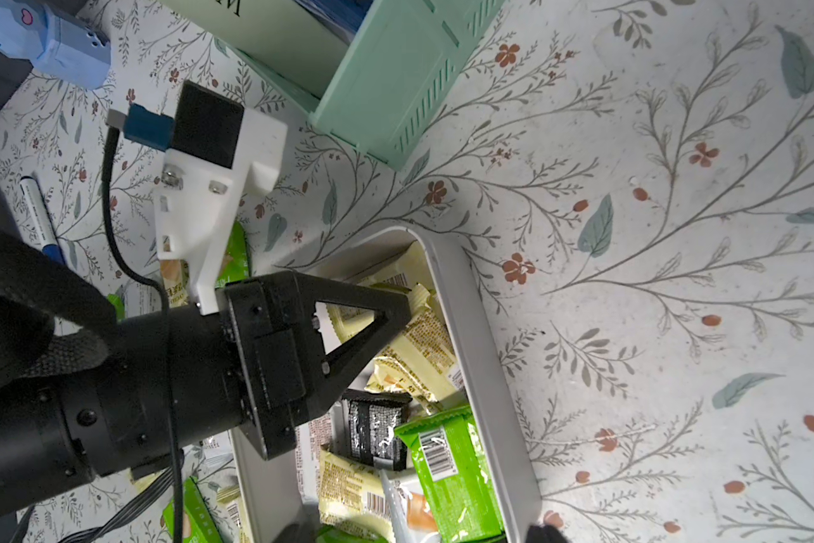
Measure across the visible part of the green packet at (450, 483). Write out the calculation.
True size ≈ 3.9 cm
Opposite edges: (424, 492), (489, 471)
Size in pixels = √((489 - 424)² + (492 - 471)²) = 68 px
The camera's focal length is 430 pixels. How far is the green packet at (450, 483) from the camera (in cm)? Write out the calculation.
Depth = focal length · true size / size in pixels = 430 · 3.9 / 68 = 24.7 cm
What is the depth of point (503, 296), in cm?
27.3
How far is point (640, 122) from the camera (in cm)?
23.7
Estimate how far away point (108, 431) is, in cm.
16.7
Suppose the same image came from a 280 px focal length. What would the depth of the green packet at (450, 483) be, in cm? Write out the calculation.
Depth = focal length · true size / size in pixels = 280 · 3.9 / 68 = 16.1 cm
